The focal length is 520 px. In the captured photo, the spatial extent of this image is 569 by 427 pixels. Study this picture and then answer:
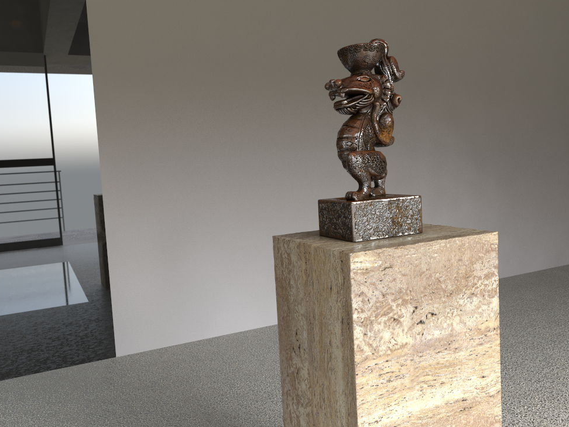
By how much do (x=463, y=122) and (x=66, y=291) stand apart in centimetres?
249

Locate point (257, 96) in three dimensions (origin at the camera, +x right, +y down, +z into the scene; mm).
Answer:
(-136, -595, 2643)

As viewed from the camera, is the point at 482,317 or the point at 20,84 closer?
the point at 482,317

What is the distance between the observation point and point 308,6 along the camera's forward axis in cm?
274

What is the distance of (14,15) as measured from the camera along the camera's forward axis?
214cm

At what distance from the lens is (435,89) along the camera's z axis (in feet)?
10.3

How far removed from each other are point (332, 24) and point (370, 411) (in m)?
2.38

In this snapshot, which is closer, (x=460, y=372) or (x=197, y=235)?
(x=460, y=372)

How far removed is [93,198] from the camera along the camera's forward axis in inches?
91.5

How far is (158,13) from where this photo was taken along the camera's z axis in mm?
2399

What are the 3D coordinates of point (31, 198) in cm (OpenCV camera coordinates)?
(-108, -6, 221)

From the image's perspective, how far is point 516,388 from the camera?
6.11 ft

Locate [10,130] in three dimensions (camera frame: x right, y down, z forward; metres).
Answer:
(-1.14, -0.34, 2.16)

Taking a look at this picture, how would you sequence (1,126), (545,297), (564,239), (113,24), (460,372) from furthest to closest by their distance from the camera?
(564,239), (545,297), (113,24), (1,126), (460,372)

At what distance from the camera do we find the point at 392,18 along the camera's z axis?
2984 millimetres

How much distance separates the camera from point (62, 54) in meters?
2.23

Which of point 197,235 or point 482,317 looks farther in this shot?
point 197,235

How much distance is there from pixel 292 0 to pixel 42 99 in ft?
4.37

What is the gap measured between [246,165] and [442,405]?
6.14 ft

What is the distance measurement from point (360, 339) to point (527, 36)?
3.35 meters

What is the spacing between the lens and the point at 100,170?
2.33 meters

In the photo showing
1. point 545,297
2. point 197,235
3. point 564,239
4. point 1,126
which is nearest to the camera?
point 1,126

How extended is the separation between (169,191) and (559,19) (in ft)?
9.82
